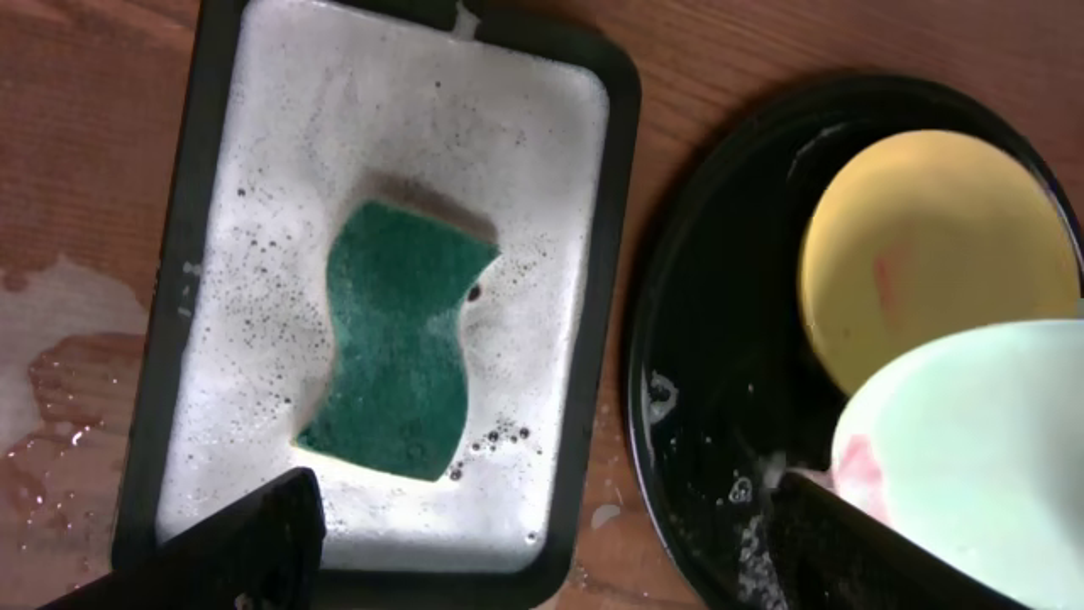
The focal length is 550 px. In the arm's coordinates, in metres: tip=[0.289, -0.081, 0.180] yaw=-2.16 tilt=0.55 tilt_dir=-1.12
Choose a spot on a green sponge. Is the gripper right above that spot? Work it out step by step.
Green sponge: pixel (398, 339)
Going straight down, the gripper lands at: (438, 381)
Offset right in the image ≈ -0.018 m
Offset up in the image ≈ 0.019 m
Image right, in the arm's axes = (cos(yaw), sin(yaw)) = (cos(-2.16), sin(-2.16)) = (-0.556, -0.831)
Image up, in the arm's axes = (-sin(yaw), cos(yaw)) = (0.831, -0.556)
Move = offset right * image right + offset up * image up = -0.018 * (-0.556, -0.831) + 0.019 * (0.831, -0.556) = (0.026, 0.004) m
Target = tip + move = (0.289, -0.081) + (0.026, 0.004) = (0.315, -0.077) m
Distance to move = sqrt(0.026^2 + 0.004^2) = 0.026 m
Lined up (within 0.02 m)? 0.026 >= 0.02, so no
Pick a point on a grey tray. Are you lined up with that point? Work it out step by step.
Grey tray: pixel (559, 153)
Going straight down, the gripper lands at: (438, 381)
Offset right in the image ≈ 0.061 m
Offset up in the image ≈ 0.113 m
Image right, in the arm's axes = (cos(yaw), sin(yaw)) = (cos(-2.16), sin(-2.16)) = (-0.556, -0.831)
Image up, in the arm's axes = (-sin(yaw), cos(yaw)) = (0.831, -0.556)
Move = offset right * image right + offset up * image up = 0.061 * (-0.556, -0.831) + 0.113 * (0.831, -0.556) = (0.060, -0.114) m
Target = tip + move = (0.289, -0.081) + (0.060, -0.114) = (0.349, -0.195) m
Distance to move = sqrt(0.060^2 + (-0.114)^2) = 0.129 m
Lined up (within 0.02 m)? 0.129 >= 0.02, so no
